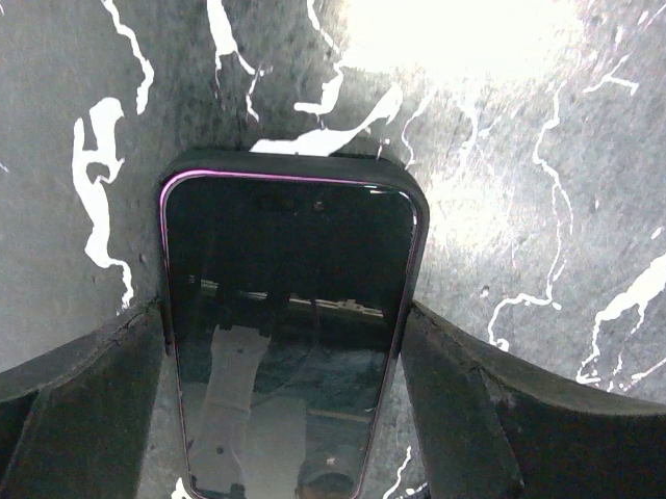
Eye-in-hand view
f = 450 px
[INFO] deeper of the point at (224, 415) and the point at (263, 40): the point at (224, 415)
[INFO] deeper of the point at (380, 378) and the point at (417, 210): the point at (380, 378)
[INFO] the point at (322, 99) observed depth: 118 mm
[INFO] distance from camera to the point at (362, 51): 113 mm
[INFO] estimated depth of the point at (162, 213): 114 mm
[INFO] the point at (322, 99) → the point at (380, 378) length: 88 mm
